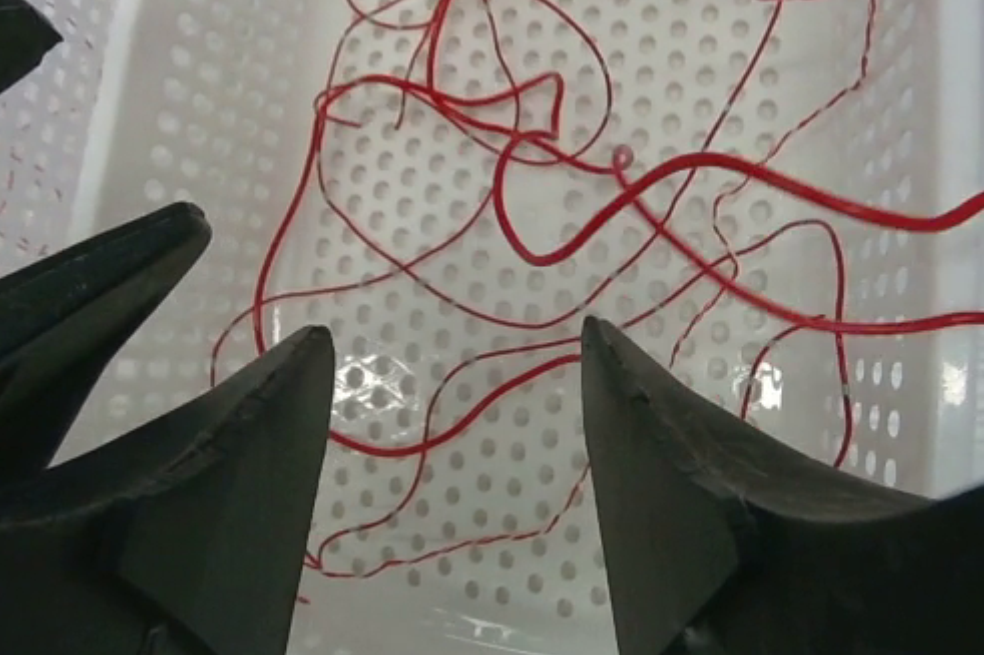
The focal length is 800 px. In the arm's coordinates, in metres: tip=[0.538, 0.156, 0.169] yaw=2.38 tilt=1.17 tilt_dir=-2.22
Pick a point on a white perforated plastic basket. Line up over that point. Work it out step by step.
White perforated plastic basket: pixel (231, 9)
Going straight down, the gripper lands at: (573, 396)
Gap right in the picture ≈ -0.108 m
Gap up in the picture ≈ 0.136 m
Picture right, in the arm's axes = (cos(yaw), sin(yaw)) = (cos(2.38), sin(2.38)) = (-0.724, 0.690)
Picture up, in the arm's axes = (-sin(yaw), cos(yaw)) = (-0.690, -0.724)
Move = gap right × picture right + gap up × picture up = -0.108 × (-0.724, 0.690) + 0.136 × (-0.690, -0.724) = (-0.016, -0.173) m
Target = tip + move = (0.538, 0.156) + (-0.016, -0.173) = (0.522, -0.017) m
Length of the move = √((-0.016)² + (-0.173)²) = 0.174 m
Already lined up (within 0.02 m)? 0.174 ≥ 0.02, so no
